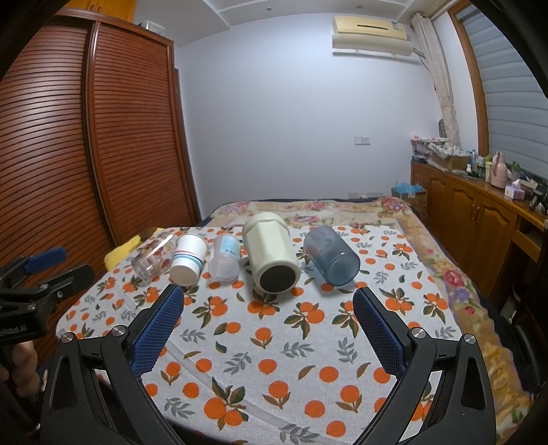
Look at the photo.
Q: How far is the point at (215, 58) from me, looking through this camera, in feet? Format: JSON
A: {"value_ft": 5.8}
Q: Can you measure the point at (327, 112) to the point at (158, 127), in feet? Format: JSON
A: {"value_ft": 5.3}
Q: From the camera's point of view, how much farther is the point at (327, 112) than the point at (158, 127), in feet? Format: JSON
A: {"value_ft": 2.7}
Q: The point at (250, 125) vs the point at (395, 233): how much deeper into the scene is the first, in feet? Format: JSON
A: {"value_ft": 5.4}
Q: From this vantage point, how far off is the point at (194, 138), in feet? Format: JSON
A: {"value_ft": 7.4}
Q: Camera-to-point at (261, 390) range, in feet? Format: JSON
A: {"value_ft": 0.6}
